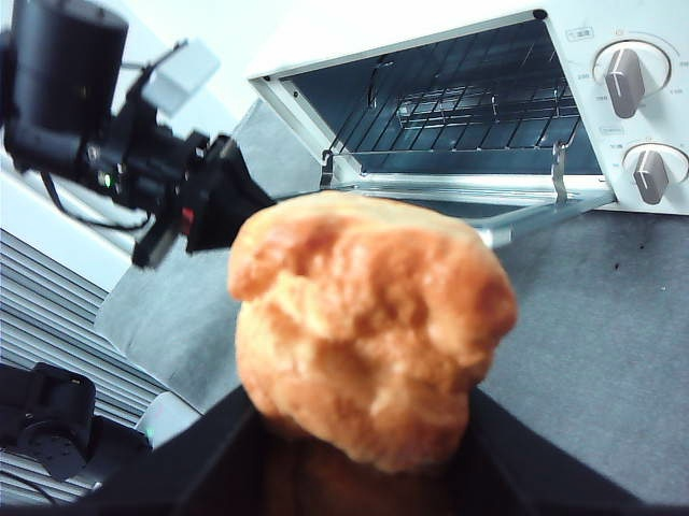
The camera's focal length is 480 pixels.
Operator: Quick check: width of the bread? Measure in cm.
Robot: 5 centimetres
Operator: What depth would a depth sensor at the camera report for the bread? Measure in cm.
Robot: 8 centimetres
